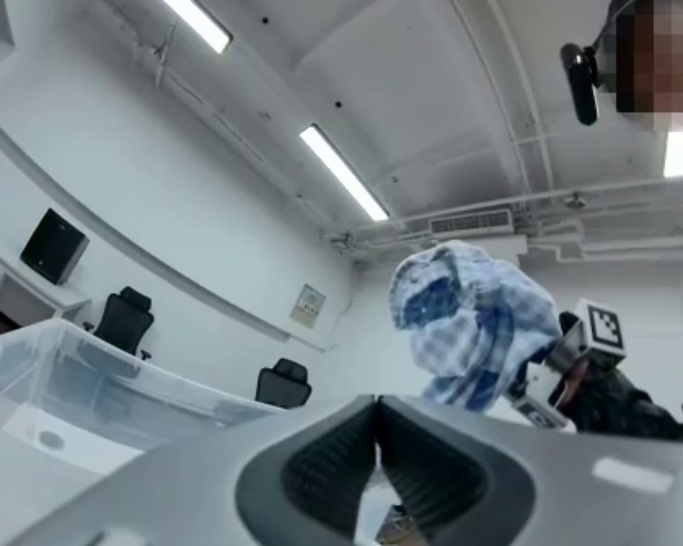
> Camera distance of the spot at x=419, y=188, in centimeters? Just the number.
278.4
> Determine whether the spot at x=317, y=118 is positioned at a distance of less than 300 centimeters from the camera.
Yes
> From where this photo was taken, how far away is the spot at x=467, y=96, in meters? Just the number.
1.665
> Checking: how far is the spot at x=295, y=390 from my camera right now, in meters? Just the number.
2.180
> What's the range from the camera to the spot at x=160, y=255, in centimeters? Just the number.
242.7
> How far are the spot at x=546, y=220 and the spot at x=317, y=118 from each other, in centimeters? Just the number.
251.4
